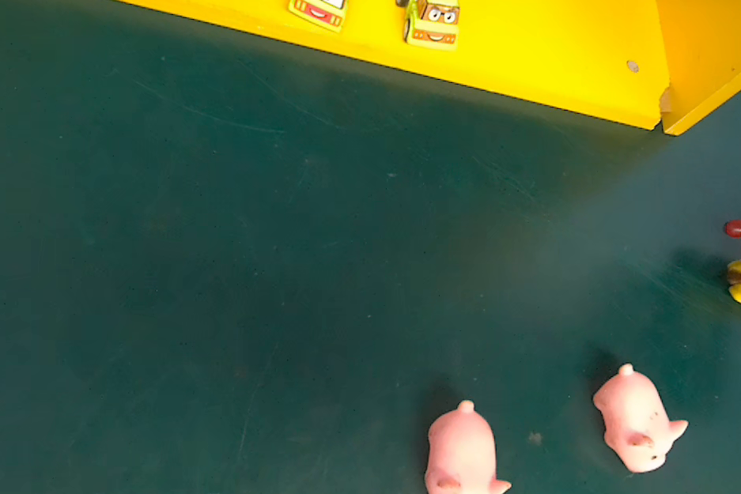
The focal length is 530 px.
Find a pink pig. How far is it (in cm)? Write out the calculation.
Position in the image: (460, 465)
Opposite edges: (426, 477), (494, 453)
Apparent size = √((494 − 426)² + (477 − 453)²) = 72 px
True size ≈ 3.1 cm
Depth = focal length × true size / apparent size = 530 × 3.1 / 72 = 22.8 cm
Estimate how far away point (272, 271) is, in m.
0.252
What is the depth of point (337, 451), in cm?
23.6
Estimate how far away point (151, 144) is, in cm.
25.3
